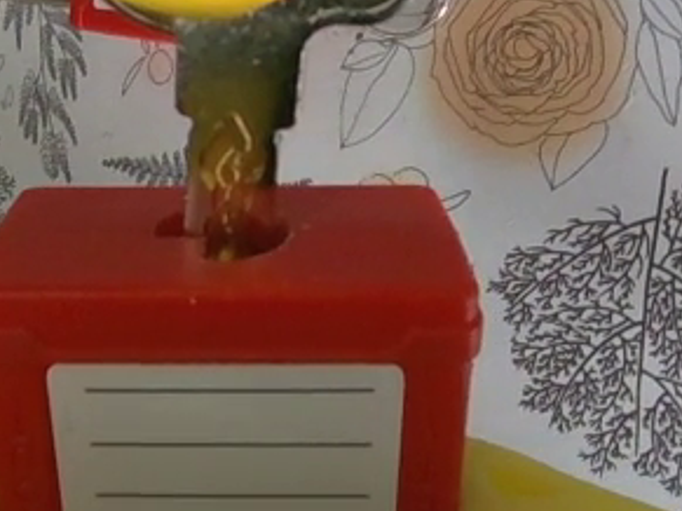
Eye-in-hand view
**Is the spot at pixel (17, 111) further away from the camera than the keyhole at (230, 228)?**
yep

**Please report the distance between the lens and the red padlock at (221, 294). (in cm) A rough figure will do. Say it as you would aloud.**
seven centimetres

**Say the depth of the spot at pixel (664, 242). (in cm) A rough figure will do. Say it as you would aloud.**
eighteen centimetres

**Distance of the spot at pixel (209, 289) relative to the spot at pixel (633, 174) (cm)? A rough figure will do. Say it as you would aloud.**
thirteen centimetres

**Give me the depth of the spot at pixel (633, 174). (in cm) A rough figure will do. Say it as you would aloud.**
eighteen centimetres

